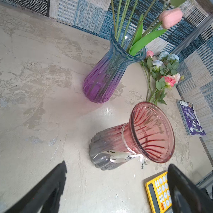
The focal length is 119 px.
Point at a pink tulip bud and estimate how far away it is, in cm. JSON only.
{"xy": [170, 17], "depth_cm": 25.0}
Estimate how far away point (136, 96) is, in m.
0.55
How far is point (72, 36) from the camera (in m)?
0.51
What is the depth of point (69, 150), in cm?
31.9
